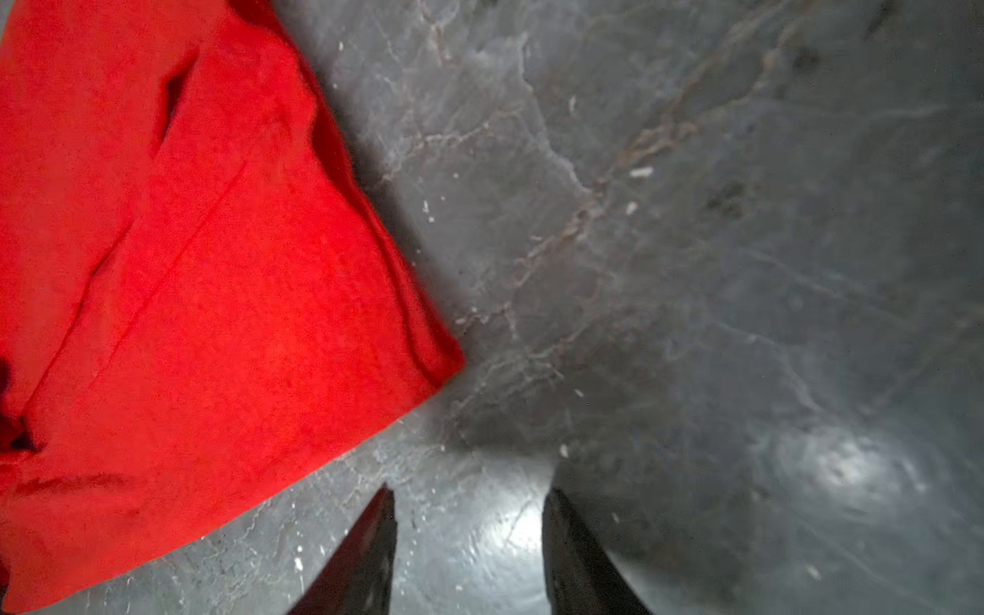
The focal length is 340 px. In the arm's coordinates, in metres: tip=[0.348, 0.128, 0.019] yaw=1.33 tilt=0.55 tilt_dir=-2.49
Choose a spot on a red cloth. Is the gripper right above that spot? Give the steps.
Red cloth: pixel (223, 334)
Where the gripper would land: (484, 480)
Gap right in the image ~ -0.116 m
Gap up in the image ~ 0.033 m
Image right, in the arm's axes = (cos(yaw), sin(yaw)) = (cos(1.33), sin(1.33)) = (0.238, 0.971)
Image up, in the arm's axes = (-sin(yaw), cos(yaw)) = (-0.971, 0.238)
Move = gap right * image right + gap up * image up = -0.116 * (0.238, 0.971) + 0.033 * (-0.971, 0.238) = (-0.060, -0.105) m
Target = tip + move = (0.348, 0.128) + (-0.060, -0.105) = (0.288, 0.023) m
Distance to move = sqrt((-0.060)**2 + (-0.105)**2) = 0.121 m
Lined up (within 0.02 m)? 0.121 >= 0.02, so no
